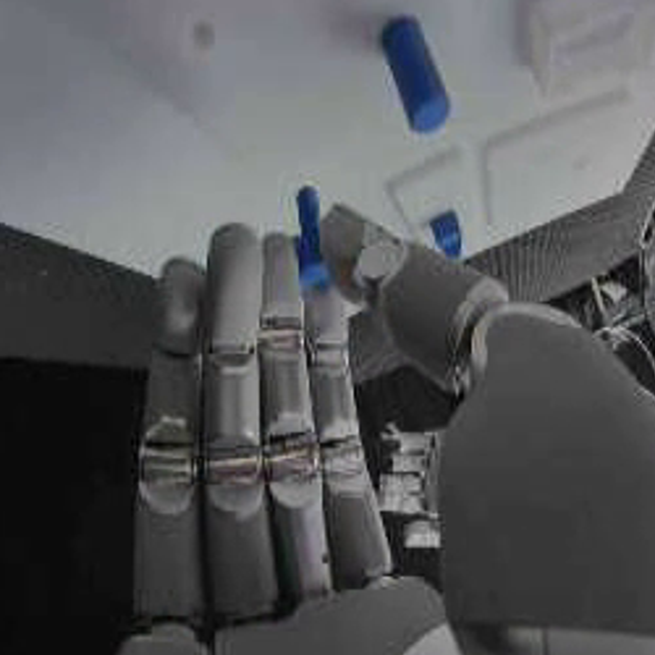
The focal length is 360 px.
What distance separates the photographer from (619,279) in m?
1.327

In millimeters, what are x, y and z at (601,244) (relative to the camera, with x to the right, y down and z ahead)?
(410, -115, 427)

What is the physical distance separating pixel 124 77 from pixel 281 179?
0.097 m

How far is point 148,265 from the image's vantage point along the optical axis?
225 mm

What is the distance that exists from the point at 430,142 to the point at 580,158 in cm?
14.1

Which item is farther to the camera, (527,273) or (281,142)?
(527,273)

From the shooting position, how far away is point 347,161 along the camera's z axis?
0.198 metres

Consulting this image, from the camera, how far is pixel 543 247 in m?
0.386

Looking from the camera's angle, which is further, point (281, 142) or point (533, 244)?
point (533, 244)

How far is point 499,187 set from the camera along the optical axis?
246mm

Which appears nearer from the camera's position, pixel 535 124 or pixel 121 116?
pixel 121 116

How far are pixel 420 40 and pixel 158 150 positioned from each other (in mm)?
120

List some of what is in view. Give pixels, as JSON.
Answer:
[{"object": "small blue pin", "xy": [310, 237]}]

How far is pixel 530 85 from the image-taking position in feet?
0.535

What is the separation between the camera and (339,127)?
174mm

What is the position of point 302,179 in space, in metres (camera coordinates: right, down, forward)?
(-0.016, -0.069, 0.202)

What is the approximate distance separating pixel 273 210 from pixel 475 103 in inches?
5.10

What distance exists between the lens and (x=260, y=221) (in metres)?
0.224
